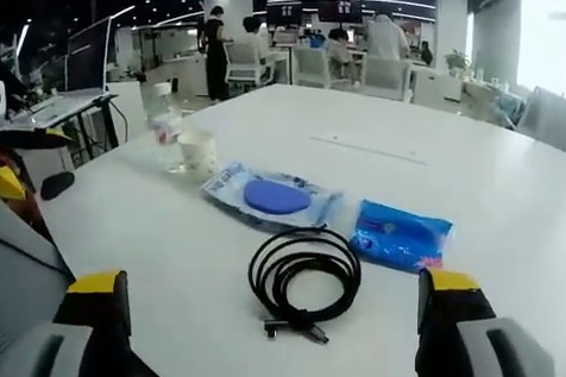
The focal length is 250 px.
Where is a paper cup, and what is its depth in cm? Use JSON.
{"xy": [199, 144], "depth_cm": 41.2}
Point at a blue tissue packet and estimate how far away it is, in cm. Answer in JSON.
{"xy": [394, 237], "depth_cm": 28.9}
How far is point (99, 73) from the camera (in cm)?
59.9
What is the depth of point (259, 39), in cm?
287.9
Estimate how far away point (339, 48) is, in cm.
244.2
